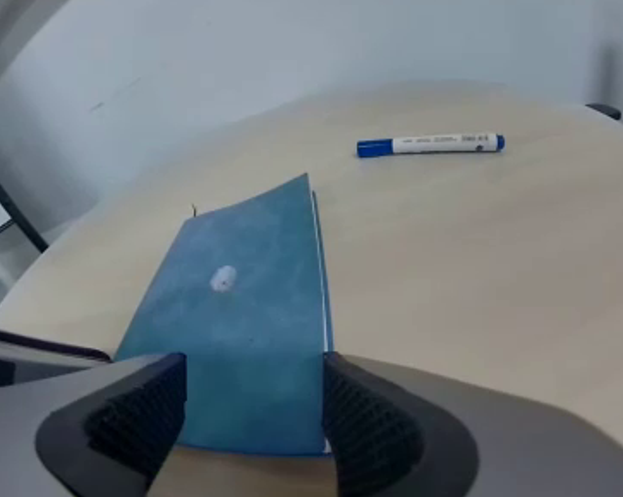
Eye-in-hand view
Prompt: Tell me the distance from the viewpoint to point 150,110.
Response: 65.0 cm

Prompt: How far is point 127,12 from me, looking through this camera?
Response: 44.3 cm

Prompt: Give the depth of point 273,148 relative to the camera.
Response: 41.4 cm

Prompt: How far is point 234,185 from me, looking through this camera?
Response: 33.5 cm

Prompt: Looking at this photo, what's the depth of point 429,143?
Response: 26.4 cm

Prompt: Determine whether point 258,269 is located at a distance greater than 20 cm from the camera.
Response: no

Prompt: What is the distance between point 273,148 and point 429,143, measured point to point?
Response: 24.9 cm

